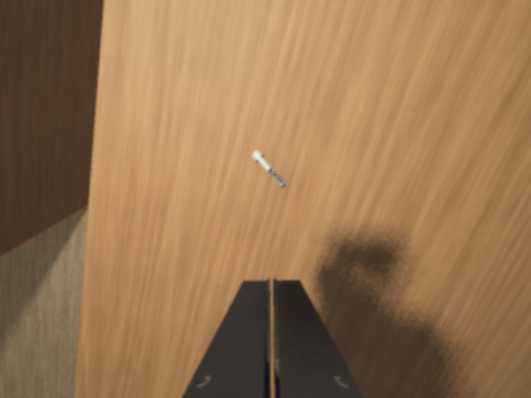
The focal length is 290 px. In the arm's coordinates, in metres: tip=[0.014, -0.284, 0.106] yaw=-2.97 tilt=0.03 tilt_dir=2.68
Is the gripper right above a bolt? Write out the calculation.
Bolt: pixel (267, 167)
Spot straight below the gripper: (265, 168)
Error right in the picture ≈ 0.001 m
Error up in the picture ≈ 0.001 m
Picture right, in the arm's axes = (cos(yaw), sin(yaw)) = (cos(-2.97), sin(-2.97)) = (-0.985, -0.171)
Picture up, in the arm's axes = (-sin(yaw), cos(yaw)) = (0.171, -0.985)
Move = error right · picture right + error up · picture up = 0.001 · (-0.985, -0.171) + 0.001 · (0.171, -0.985) = (-0.001, -0.001) m
New position = tip + move = (0.014, -0.284) + (-0.001, -0.001) = (0.013, -0.285) m
Distance to move = √((-0.001)² + (-0.001)²) = 0.001 m
Lined up (within 0.02 m)? 0.001 < 0.02, so yes
